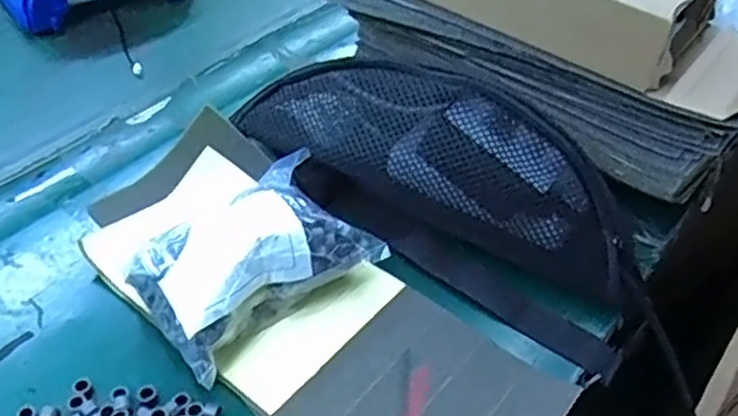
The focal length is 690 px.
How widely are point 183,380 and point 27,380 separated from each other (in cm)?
8.6

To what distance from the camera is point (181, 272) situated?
384 mm

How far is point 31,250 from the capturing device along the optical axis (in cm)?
45.3

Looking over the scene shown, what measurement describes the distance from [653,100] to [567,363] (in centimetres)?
18.2

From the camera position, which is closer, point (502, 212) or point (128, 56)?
point (502, 212)

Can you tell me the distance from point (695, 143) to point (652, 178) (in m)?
0.04

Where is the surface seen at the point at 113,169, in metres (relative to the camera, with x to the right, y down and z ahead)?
(-0.188, -0.028, 0.509)

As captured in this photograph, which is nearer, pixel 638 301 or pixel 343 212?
pixel 638 301

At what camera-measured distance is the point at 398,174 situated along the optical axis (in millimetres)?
471

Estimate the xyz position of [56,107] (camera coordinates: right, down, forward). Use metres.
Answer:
(-0.252, -0.081, 0.559)

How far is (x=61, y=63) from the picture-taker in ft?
2.01

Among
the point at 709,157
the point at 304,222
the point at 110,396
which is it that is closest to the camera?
the point at 110,396

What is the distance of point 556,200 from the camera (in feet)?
1.39

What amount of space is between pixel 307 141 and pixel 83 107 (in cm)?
20.6

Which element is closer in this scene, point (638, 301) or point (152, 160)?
point (638, 301)

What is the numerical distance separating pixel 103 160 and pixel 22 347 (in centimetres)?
16.3

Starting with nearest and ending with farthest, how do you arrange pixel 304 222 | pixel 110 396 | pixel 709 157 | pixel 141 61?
1. pixel 110 396
2. pixel 304 222
3. pixel 709 157
4. pixel 141 61

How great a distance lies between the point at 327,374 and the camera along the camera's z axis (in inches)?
15.44

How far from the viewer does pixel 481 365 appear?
1.313 feet

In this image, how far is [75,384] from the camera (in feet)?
1.24

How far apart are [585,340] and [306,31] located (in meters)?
0.40

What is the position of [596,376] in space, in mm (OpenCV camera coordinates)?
(131, 97, 398)

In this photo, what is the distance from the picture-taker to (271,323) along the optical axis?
0.41 meters
